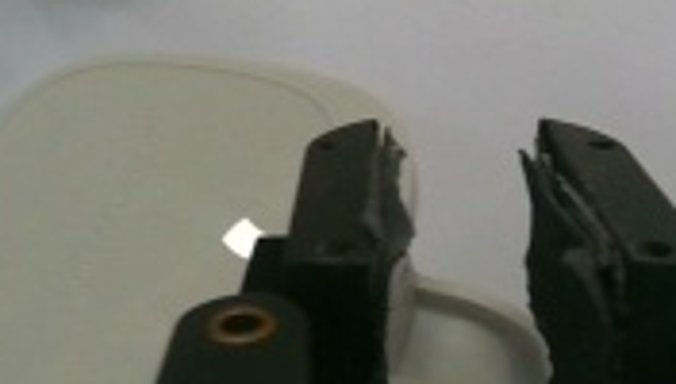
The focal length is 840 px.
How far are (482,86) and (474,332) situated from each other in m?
0.168

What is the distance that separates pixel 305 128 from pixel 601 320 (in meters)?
0.083

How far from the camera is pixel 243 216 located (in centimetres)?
14.2

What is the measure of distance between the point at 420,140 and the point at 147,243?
16.3 cm

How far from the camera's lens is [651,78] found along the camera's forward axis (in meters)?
0.285

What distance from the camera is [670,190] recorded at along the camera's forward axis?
257mm

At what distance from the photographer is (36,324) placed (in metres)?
0.137

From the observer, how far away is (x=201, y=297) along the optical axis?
0.135m

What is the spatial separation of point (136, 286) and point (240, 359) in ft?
0.245

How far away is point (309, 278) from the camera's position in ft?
0.255

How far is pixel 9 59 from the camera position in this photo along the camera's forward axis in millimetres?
366

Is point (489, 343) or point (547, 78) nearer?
point (489, 343)

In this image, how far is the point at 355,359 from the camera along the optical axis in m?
0.079

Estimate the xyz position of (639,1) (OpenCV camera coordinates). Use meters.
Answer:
(0.115, -0.072, 0.308)

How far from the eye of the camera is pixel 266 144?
151 millimetres

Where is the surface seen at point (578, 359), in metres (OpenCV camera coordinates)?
(0.025, 0.017, 0.087)

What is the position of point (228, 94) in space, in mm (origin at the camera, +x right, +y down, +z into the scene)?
(-21, -19, 159)

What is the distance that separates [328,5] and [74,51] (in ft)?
0.363

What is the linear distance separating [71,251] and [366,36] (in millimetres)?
204
